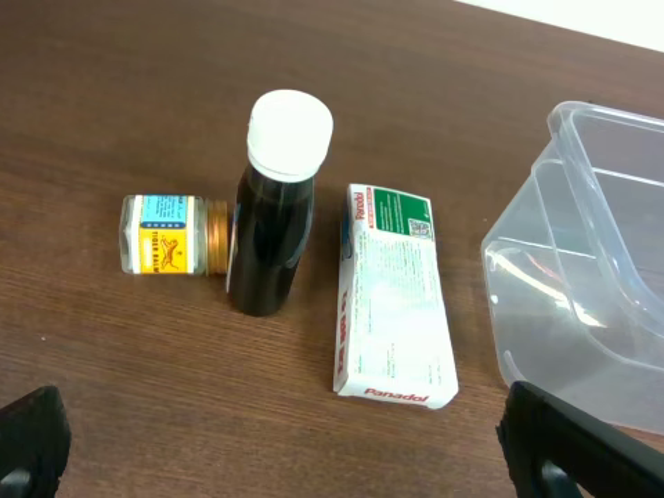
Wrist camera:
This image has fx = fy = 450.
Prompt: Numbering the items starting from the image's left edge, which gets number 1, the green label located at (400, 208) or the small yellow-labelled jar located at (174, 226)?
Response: the small yellow-labelled jar

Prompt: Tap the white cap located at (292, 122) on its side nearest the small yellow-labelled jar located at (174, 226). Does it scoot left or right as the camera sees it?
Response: right

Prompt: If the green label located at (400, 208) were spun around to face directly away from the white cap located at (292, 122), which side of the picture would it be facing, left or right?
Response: right

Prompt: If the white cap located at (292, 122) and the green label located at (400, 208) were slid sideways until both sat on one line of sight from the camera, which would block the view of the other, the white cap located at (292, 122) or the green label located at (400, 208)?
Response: the white cap

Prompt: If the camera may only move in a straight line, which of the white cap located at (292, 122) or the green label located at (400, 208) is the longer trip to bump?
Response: the green label

